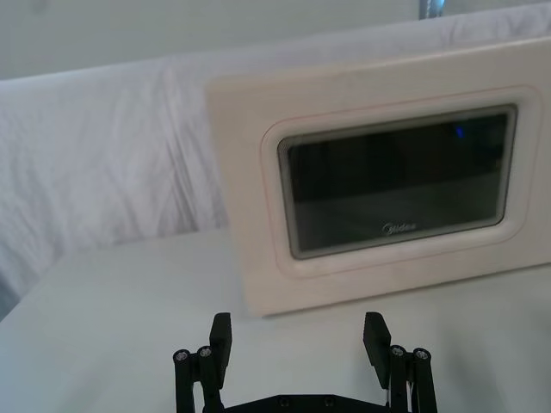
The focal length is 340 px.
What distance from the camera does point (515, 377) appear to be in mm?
274

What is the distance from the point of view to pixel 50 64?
789mm

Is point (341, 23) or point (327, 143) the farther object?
point (341, 23)

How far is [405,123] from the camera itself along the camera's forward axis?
300mm

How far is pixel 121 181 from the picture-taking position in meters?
0.628

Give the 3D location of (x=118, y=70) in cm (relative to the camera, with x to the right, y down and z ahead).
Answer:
(-27.1, -23.2, 57.4)

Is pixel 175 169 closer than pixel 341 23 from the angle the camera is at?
Yes

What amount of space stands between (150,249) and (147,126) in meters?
0.217

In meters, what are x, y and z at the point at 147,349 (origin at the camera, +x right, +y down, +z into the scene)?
(-0.140, 0.153, 0.364)

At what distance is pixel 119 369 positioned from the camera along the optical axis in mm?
343

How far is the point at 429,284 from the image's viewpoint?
1.213 feet

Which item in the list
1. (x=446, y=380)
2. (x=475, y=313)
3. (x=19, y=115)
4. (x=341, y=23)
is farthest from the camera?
(x=341, y=23)

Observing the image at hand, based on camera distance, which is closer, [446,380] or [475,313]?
[446,380]

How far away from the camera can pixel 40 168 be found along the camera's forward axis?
0.604 meters

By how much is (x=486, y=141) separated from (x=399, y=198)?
0.096 meters

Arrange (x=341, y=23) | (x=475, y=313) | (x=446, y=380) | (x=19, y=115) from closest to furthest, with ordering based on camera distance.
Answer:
(x=446, y=380) < (x=475, y=313) < (x=19, y=115) < (x=341, y=23)

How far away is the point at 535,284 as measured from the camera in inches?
14.37

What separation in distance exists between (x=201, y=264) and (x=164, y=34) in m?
0.598

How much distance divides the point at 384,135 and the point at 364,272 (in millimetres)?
140

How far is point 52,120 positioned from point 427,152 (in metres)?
0.598

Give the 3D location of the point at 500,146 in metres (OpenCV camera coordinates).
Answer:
(0.213, -0.058, 0.324)

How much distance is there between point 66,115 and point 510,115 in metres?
0.643

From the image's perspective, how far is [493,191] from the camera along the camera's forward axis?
0.343m
